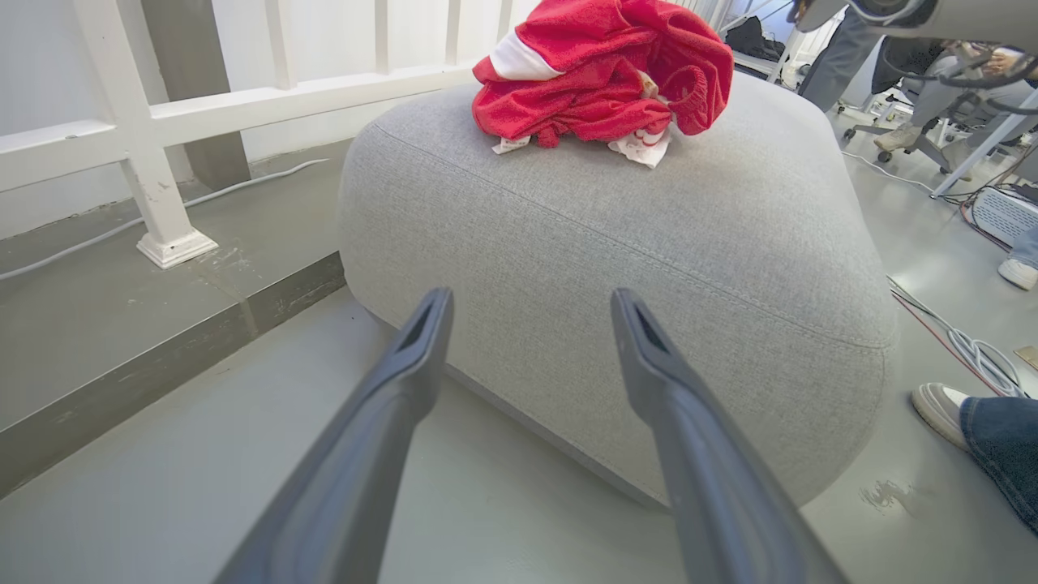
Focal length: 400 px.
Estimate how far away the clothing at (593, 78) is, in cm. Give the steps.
Real size ≈ 22.9 cm
Endpoints: (474, 68), (730, 90)
Apparent size = √((730 − 474)² + (90 − 68)²) = 257 px
Distance from the camera = focal length × real size / apparent size = 400 × 22.9 / 257 = 35.6 cm
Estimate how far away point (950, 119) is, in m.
2.079
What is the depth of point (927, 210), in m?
1.736
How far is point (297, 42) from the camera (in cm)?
78.2
